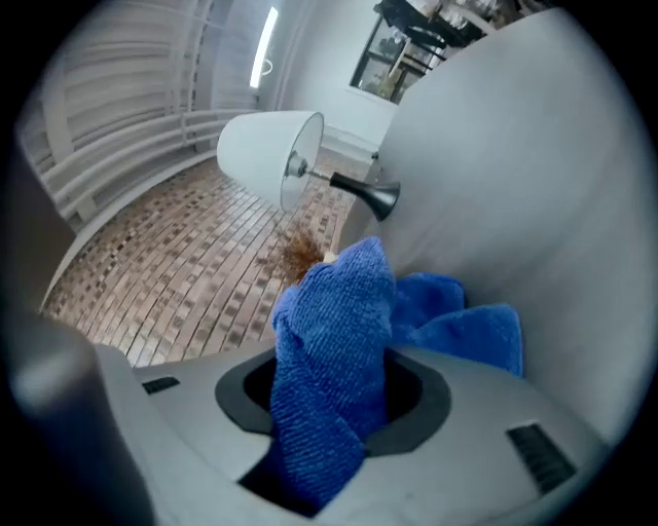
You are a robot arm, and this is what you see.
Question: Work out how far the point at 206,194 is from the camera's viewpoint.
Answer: ~36.4 inches

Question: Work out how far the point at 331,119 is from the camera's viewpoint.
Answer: ~94.9 inches

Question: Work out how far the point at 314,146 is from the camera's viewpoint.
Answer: ~13.1 inches

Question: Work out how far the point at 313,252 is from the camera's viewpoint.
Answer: ~17.1 inches

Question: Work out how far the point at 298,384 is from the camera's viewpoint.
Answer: ~2.4 inches

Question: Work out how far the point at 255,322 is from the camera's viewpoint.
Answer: ~21.9 inches

